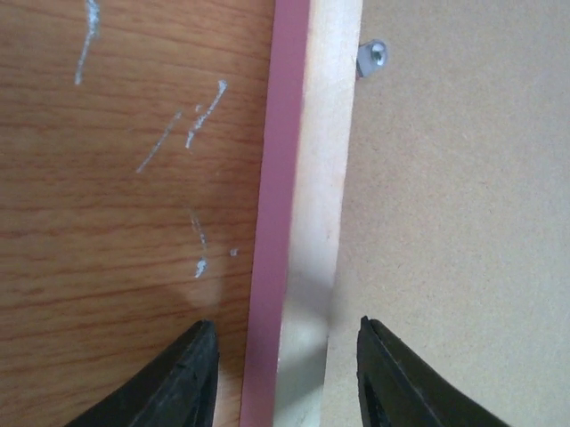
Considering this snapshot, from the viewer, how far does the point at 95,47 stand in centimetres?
7.7

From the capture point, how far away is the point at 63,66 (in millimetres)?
75

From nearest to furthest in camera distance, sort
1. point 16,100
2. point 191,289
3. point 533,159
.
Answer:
point 16,100 → point 191,289 → point 533,159

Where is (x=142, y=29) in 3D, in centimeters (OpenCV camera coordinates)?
(-3.3, -4.4, 8.1)

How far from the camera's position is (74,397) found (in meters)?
0.083

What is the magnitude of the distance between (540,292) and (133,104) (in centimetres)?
19.0

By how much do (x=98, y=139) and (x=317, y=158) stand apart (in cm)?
5.1

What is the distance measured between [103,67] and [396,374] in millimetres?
90

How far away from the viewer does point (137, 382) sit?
61mm

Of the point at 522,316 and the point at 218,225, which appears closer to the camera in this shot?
the point at 218,225

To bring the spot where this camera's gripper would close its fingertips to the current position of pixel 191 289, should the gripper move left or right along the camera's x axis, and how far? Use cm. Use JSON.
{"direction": "left", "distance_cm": 2.6}

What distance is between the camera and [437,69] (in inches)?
4.63

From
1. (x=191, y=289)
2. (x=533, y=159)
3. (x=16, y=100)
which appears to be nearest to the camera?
(x=16, y=100)

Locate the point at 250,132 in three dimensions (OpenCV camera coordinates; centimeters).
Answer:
(-0.9, -2.3, 9.6)

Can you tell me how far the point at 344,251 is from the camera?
108mm

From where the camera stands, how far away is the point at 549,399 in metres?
0.185

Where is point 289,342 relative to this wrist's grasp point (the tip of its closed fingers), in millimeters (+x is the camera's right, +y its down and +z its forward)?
(1, -3, -10)

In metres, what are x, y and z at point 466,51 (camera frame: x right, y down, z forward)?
(0.066, -0.058, 0.123)

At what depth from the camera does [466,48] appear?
12.3cm

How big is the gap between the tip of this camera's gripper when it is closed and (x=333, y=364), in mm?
26

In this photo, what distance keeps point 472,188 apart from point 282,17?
0.094m

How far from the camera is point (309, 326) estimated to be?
0.087 metres

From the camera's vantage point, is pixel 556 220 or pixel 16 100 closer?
pixel 16 100

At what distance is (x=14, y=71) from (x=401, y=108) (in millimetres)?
102

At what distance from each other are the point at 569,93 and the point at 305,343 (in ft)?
0.552

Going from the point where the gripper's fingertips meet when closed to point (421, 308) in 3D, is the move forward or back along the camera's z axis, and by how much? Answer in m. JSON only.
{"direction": "forward", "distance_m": 0.033}

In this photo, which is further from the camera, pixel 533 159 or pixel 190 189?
pixel 533 159
